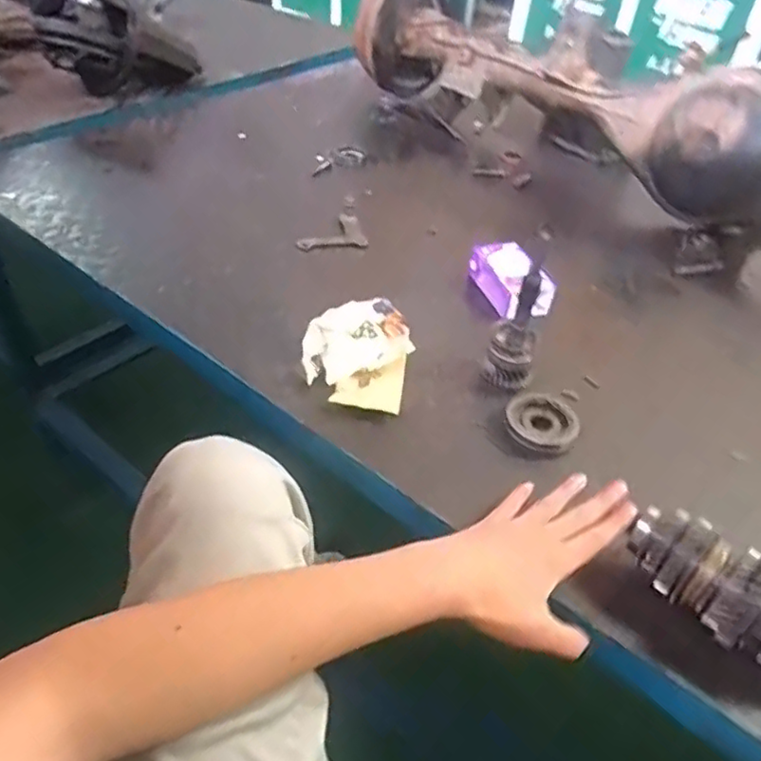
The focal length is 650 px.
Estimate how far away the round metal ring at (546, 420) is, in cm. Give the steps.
Edges: (504, 423), (580, 423)
Physical size ≈ 7.4 cm
Apparent size = 580 - 504 = 76 px
Depth = focal length * physical size / apparent size = 650 * 7.4 / 76 = 63.3 cm
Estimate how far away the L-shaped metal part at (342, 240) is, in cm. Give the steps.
Edges: (295, 243), (367, 239)
Physical size ≈ 9.9 cm
Apparent size = sqrt((367 - 295)^2 + (243 - 239)^2) = 72 px
Depth = focal length * physical size / apparent size = 650 * 9.9 / 72 = 89.4 cm
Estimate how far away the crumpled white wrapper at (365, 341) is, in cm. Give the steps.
Edges: (301, 358), (404, 319)
Physical size ≈ 11.6 cm
Apparent size = sqrt((404 - 301)^2 + (358 - 319)^2) = 110 px
Depth = focal length * physical size / apparent size = 650 * 11.6 / 110 = 68.5 cm
